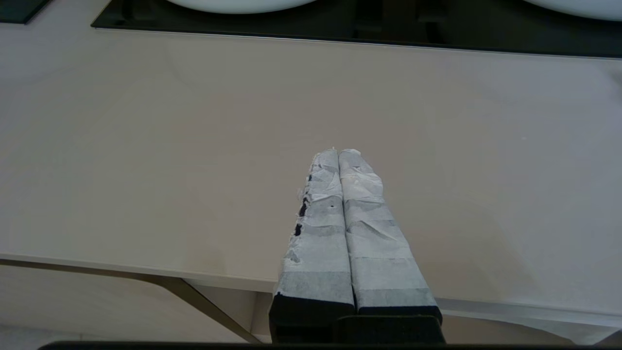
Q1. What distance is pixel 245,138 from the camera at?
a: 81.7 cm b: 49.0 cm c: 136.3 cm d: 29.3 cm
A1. d

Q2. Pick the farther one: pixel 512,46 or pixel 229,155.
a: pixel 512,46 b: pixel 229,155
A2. a

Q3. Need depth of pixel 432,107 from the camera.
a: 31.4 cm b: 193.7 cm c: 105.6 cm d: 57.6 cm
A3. a

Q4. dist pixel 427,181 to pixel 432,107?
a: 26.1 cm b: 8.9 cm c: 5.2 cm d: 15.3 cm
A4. b

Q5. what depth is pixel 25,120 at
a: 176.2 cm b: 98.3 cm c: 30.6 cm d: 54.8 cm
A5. c

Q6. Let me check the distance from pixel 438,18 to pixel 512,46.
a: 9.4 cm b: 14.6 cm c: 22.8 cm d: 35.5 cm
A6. a

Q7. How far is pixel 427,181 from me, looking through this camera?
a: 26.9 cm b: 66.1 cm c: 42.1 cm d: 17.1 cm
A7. a

